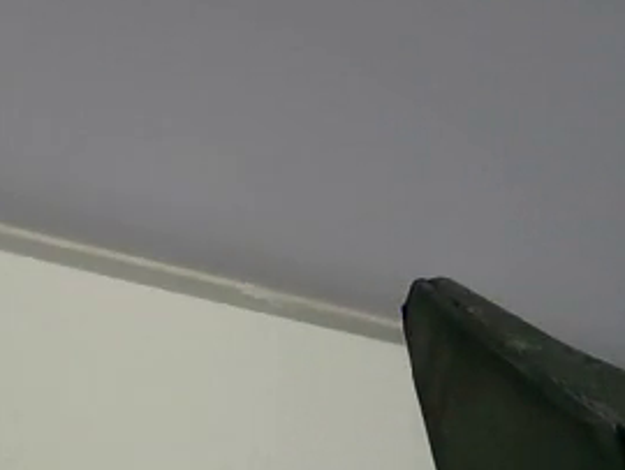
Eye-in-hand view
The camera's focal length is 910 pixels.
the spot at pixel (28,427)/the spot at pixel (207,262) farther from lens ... the spot at pixel (207,262)
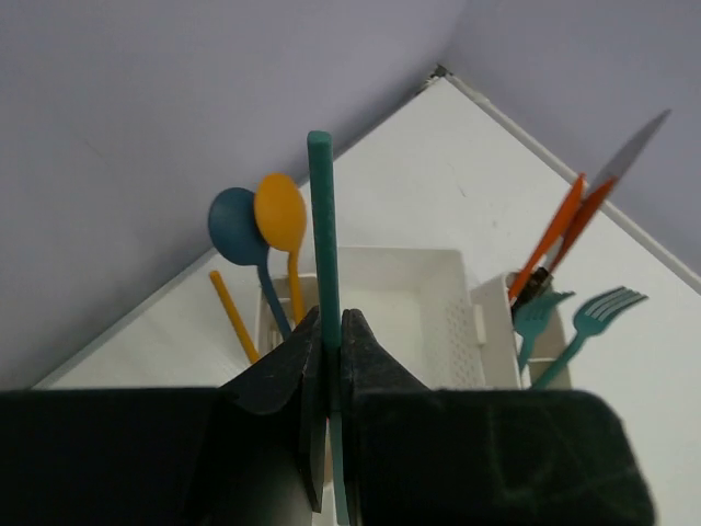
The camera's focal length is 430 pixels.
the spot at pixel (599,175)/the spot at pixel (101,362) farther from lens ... the spot at pixel (101,362)
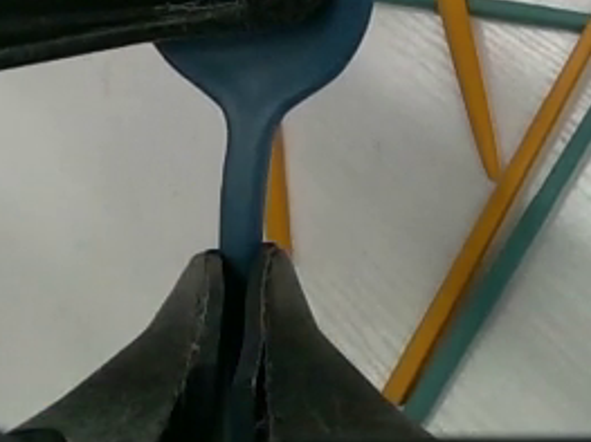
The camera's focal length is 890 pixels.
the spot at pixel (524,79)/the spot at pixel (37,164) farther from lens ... the spot at pixel (37,164)
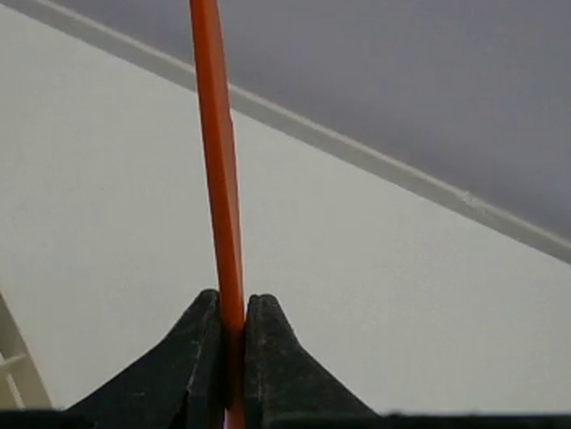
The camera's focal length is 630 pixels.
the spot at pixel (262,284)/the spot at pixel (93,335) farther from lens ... the spot at pixel (262,284)
